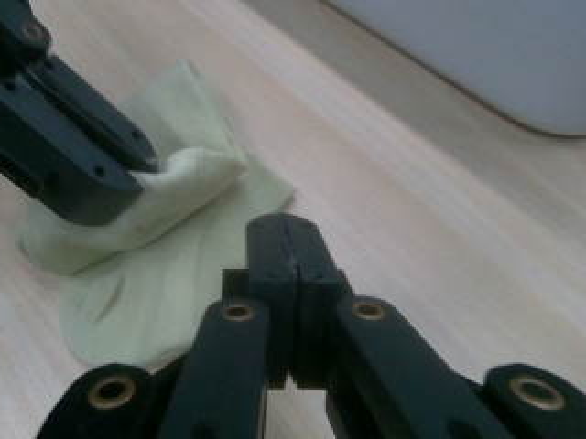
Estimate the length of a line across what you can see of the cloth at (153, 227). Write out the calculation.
Real size ~ 9.3 cm
Edges: (63, 327), (234, 139)
Size in the image = sqrt((234 - 63)**2 + (327 - 139)**2) = 254 px
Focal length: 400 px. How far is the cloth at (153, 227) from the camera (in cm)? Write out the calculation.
Distance from the camera = focal length * real size / size in the image = 400 * 9.3 / 254 = 14.6 cm
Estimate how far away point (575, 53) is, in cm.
12.4
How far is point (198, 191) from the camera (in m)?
0.140
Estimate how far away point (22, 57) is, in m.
0.113
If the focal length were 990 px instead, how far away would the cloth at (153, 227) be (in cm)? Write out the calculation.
Distance from the camera = focal length * real size / size in the image = 990 * 9.3 / 254 = 36.2 cm
